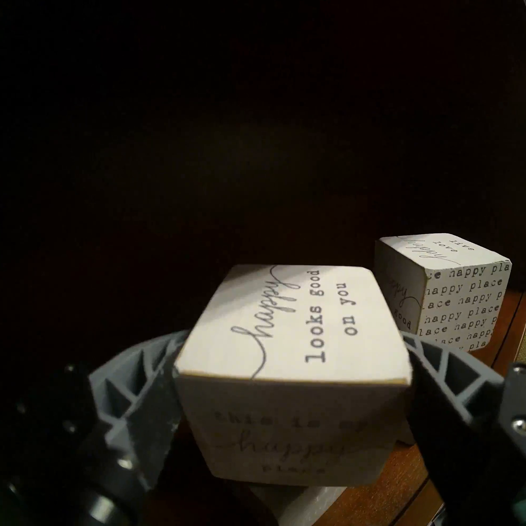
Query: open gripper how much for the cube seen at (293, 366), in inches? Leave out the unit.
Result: 3.0
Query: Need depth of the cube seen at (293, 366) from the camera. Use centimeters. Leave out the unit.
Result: 8.1
